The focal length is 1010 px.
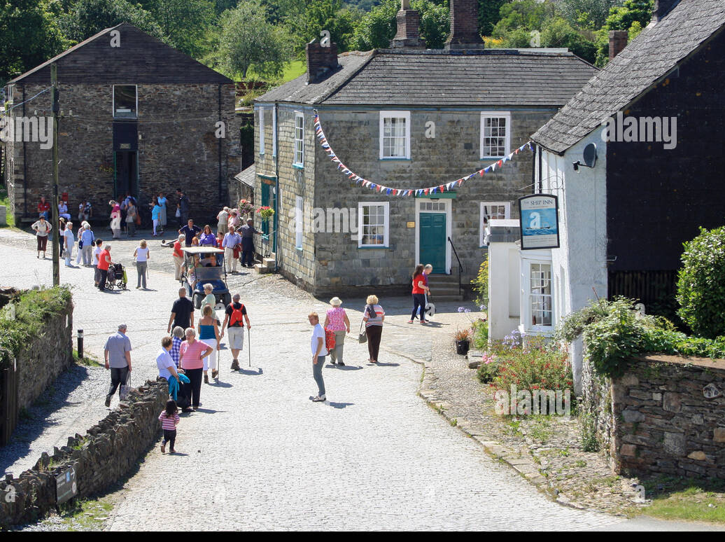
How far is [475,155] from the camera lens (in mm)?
30760

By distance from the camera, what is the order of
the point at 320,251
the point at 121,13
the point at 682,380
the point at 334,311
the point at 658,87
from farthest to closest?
the point at 121,13 > the point at 320,251 > the point at 334,311 > the point at 658,87 > the point at 682,380

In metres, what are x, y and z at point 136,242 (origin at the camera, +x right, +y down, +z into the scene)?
(-9.09, -1.14, 40.22)

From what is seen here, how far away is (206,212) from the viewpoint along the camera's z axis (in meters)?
46.4

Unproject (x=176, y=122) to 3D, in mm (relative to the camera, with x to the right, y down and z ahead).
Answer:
(-8389, -6684, 45182)

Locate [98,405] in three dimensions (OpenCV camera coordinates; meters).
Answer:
(-5.31, 2.71, 20.15)

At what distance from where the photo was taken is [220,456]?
49.9ft

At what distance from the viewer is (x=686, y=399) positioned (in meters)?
13.2

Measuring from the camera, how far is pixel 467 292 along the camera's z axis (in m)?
30.5

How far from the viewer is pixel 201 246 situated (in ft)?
105

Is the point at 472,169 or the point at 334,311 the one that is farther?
the point at 472,169

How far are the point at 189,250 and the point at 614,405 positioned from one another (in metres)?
18.3

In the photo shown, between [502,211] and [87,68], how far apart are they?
21970mm

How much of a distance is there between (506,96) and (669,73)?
13.3 meters

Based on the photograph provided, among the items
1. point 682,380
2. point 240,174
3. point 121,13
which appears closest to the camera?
point 682,380

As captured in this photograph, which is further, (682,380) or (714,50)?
(714,50)

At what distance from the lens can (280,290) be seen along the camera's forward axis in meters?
31.6

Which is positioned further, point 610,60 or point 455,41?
point 455,41

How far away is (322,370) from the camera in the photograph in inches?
862

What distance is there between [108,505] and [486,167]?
1996 centimetres

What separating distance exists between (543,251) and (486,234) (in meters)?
9.33

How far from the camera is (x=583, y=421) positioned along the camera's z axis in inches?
616

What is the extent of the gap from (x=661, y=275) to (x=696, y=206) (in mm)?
1383
